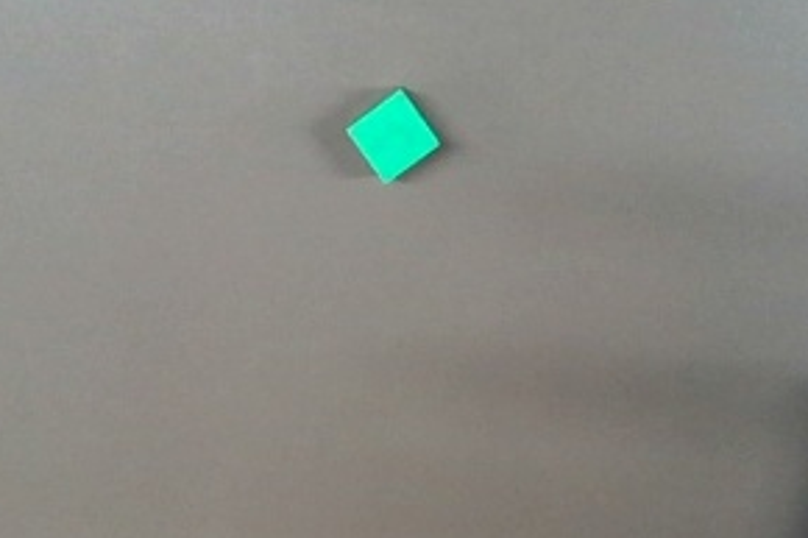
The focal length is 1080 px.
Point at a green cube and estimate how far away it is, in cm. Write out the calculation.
Position in the image: (397, 135)
Opposite edges: (370, 103), (417, 169)
Size in pixels = √((417 - 370)² + (169 - 103)²) = 81 px
Physical size ≈ 4.2 cm
Depth = focal length × physical size / size in pixels = 1080 × 4.2 / 81 = 56.0 cm
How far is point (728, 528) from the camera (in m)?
0.639
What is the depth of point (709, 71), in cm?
57.5
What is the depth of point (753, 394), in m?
0.618
